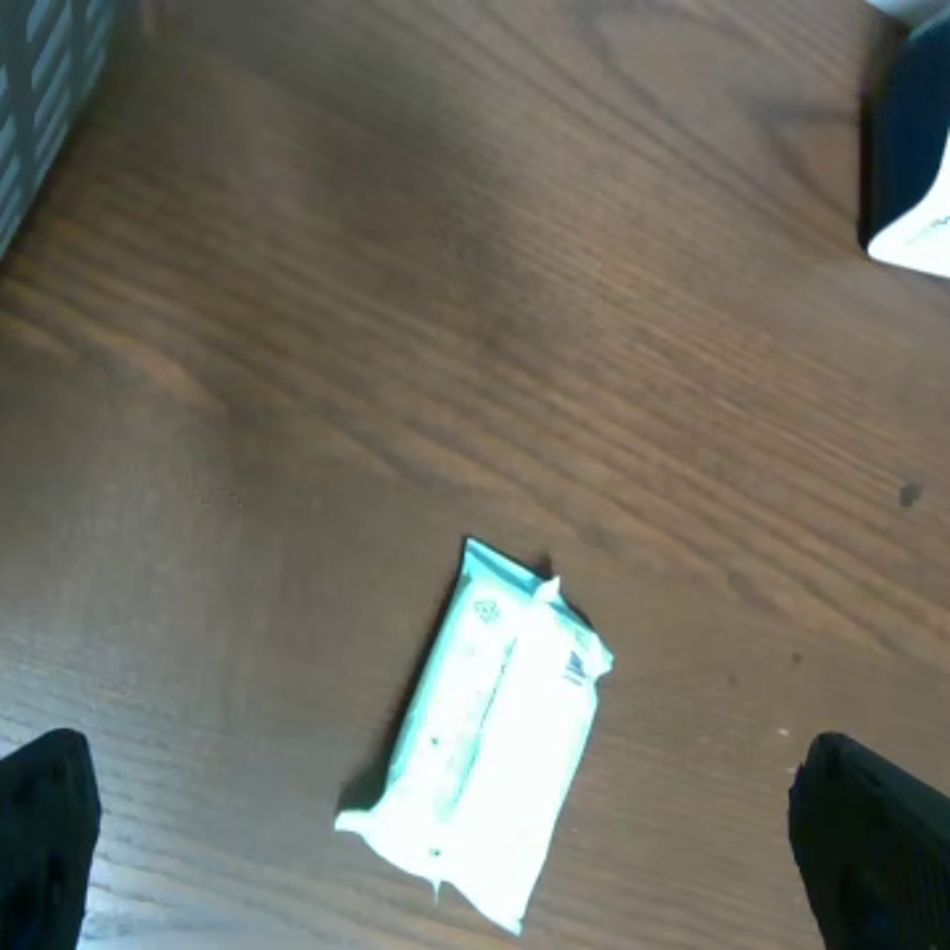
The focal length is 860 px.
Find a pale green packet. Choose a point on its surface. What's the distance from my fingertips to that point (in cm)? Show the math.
Where the fingertips would meet: pixel (430, 780), depth ≈ 9.5 cm
Pale green packet: pixel (460, 827), depth ≈ 32.4 cm
Forward = object depth − fingertip depth = 32.4 − 9.5 = 22.9 cm
Right of the fingertips ≈ 0.9 cm
Down from the fingertips ≈ 9.9 cm
Total distance = √(forward² + right² + down²) = √(22.9² + 0.9² + 9.9²) = 25.0 cm
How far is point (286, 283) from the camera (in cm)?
35.5
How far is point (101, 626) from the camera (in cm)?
31.6
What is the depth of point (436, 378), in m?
0.371
